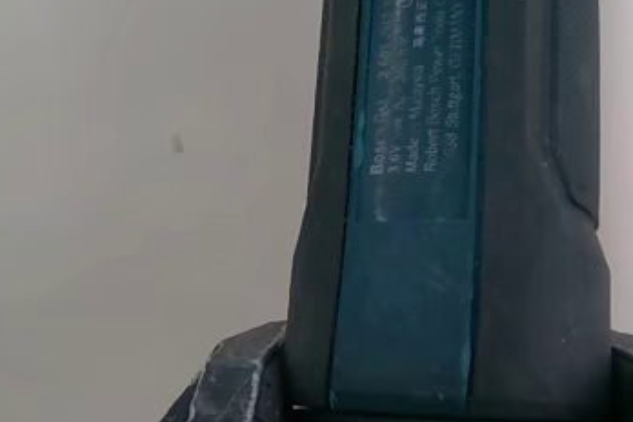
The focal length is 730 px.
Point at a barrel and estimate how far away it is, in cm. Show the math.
Location: (461, 197)
Endpoints: (294, 267), (605, 263)
Apparent size = sqrt((605 - 294)^2 + (267 - 263)^2) = 311 px
True size: about 3.3 cm
Depth = focal length * true size / apparent size = 730 * 3.3 / 311 = 7.7 cm
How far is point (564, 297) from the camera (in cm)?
7.4
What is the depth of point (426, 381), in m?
0.072
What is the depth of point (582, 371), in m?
0.075
